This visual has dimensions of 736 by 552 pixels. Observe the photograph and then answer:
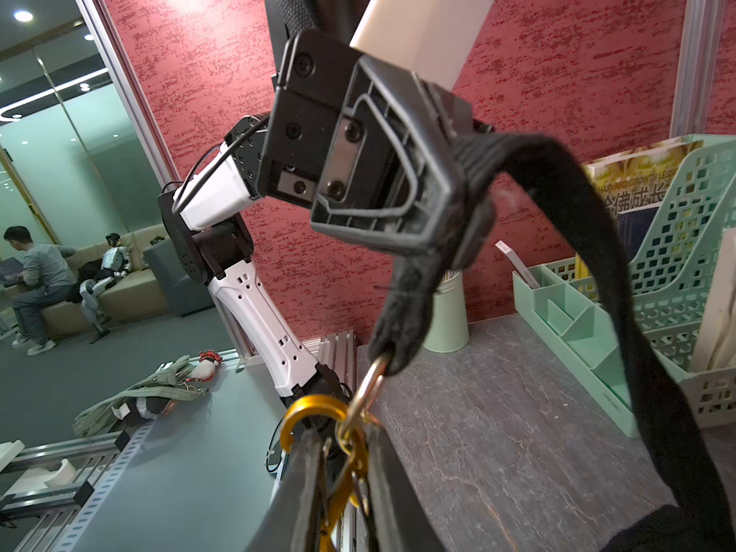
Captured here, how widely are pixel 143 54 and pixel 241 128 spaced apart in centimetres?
54.1

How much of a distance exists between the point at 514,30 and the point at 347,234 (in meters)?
0.67

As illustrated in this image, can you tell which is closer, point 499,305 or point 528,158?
point 528,158

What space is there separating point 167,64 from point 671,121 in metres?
0.98

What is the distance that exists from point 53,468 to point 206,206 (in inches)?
28.27

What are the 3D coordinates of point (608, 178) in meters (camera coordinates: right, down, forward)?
(0.424, -0.163, 0.590)

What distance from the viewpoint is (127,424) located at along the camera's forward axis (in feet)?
2.13

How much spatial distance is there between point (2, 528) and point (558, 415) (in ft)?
3.37

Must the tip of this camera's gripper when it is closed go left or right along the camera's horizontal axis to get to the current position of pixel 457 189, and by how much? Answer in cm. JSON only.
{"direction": "right", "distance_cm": 2.6}

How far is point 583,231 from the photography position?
87 millimetres

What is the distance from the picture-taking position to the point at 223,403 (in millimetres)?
682

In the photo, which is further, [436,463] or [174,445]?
[174,445]

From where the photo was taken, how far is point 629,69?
607 millimetres

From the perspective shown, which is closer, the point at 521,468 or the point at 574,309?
the point at 521,468

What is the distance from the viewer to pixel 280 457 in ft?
1.74

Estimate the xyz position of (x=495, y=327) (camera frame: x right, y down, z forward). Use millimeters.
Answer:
(275, 105, 708)

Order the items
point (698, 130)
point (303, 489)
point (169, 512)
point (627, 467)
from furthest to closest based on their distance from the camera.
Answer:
point (698, 130) → point (169, 512) → point (627, 467) → point (303, 489)

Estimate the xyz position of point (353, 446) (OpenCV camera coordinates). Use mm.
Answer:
(-4, 43, 85)

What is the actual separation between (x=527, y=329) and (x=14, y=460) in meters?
1.16

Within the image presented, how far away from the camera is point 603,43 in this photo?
0.59m

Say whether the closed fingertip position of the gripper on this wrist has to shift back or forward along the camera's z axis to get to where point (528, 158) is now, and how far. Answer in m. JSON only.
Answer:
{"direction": "back", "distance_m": 0.023}

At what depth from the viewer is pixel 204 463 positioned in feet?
1.82

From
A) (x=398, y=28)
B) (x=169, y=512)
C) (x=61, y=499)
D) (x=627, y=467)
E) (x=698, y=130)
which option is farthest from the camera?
(x=698, y=130)

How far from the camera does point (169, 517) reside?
481mm

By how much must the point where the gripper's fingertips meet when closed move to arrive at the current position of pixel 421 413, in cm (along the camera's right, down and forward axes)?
(9.9, 17.5, 46.3)

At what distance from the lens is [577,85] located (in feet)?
2.01

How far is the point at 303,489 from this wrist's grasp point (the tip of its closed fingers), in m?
0.03
